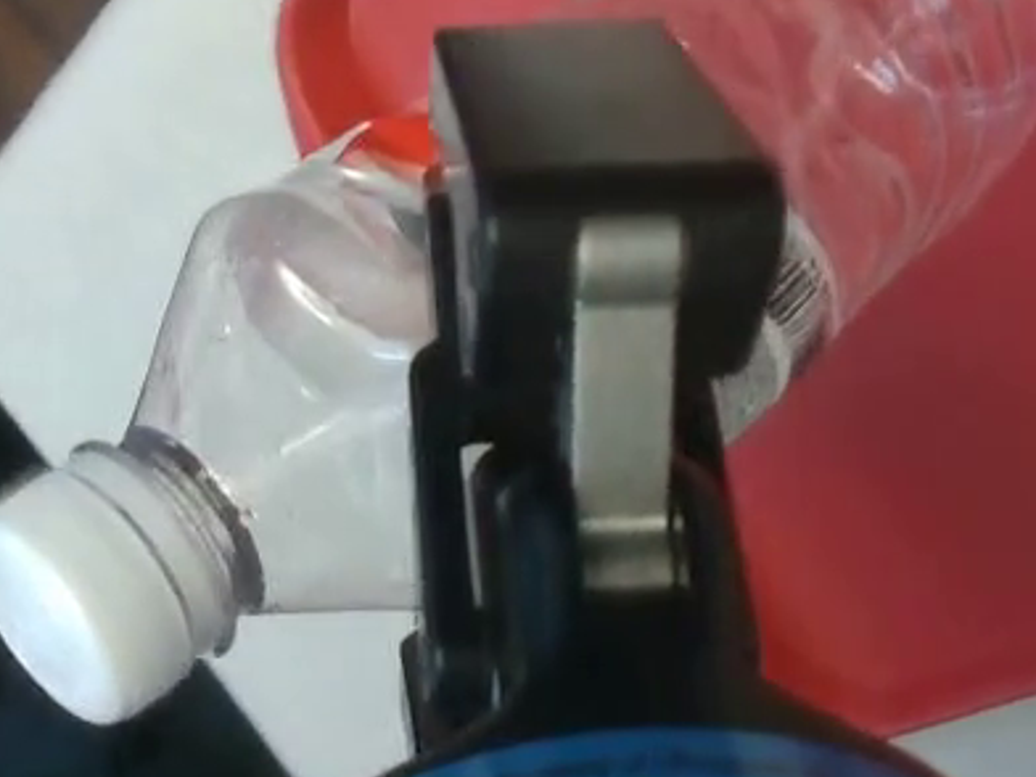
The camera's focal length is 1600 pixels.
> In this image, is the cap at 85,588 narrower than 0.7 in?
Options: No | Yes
No
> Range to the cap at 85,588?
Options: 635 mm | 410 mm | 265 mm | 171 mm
265 mm
